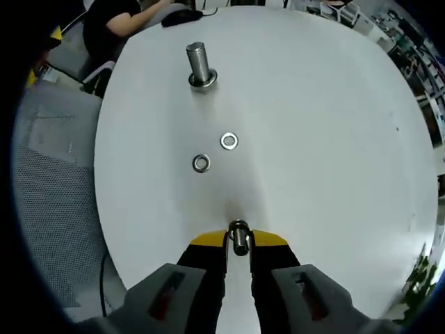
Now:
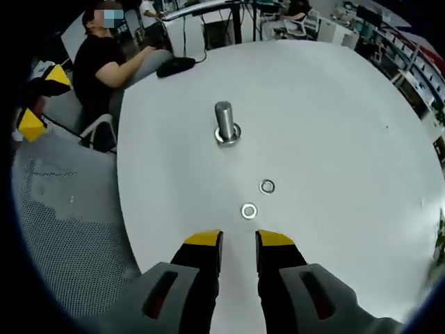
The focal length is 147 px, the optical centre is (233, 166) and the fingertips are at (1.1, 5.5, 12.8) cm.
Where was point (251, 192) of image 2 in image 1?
[209, 143]
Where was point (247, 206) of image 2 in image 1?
[200, 157]
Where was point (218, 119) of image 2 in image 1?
[190, 59]
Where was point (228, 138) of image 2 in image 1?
[201, 81]
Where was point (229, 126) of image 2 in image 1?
[203, 68]
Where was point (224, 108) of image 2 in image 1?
[195, 47]
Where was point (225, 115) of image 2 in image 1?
[197, 55]
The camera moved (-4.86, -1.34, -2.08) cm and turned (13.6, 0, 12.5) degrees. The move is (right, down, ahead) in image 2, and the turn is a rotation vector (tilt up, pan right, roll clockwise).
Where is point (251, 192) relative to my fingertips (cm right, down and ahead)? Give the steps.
Same point in image 1: (209, 143)
Lens distortion: small
Without the rotation = (209, 143) rotated by (-13.6, 0, -12.5) degrees = (209, 184)
Parallax in x = 209 - 251 = -42 px
Pixels from centre = 209 - 233 = -24 px
Depth = (focal length * move right - pixels from centre * move ahead) / parallax = (147 * (-4.86) - (-24) * (-2.08)) / (-42) = (-714.42 - 49.92) / (-42) = -764.34 / (-42) = 18.2 cm
Right of the camera = (x - centre x) * depth / focal length = (251 - 233) * 18.2 / 147 = 2.2 cm
Down from the camera = (y - centre y) * depth / focal length = (192 - 166) * 18.2 / 147 = 3.2 cm
From the fingertips = (right, down, depth) - fingertips = (2.2, 3.2, 18.2) - (1.1, 5.5, 12.8) = (1.1, -2.3, 5.4) cm
Between the fingers? no
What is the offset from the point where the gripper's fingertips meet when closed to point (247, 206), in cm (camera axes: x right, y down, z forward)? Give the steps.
Same point in image 1: (200, 157)
Lens distortion: small
Without the rotation = (200, 157) rotated by (-13.6, 0, -12.5) degrees = (202, 199)
Parallax in x = 202 - 247 = -45 px
Pixels from centre = 202 - 233 = -31 px
Depth = (focal length * move right - pixels from centre * move ahead) / parallax = (147 * (-4.86) - (-31) * (-2.08)) / (-45) = (-714.42 - 64.48) / (-45) = -778.9 / (-45) = 17.3 cm
Right of the camera ≈ 1.7 cm
Down from the camera ≈ 4.9 cm
From the fingertips = (right, down, depth) - fingertips = (1.7, 4.9, 17.3) - (1.1, 5.5, 12.8) = (0.6, -0.6, 4.5) cm
Between the fingers? no
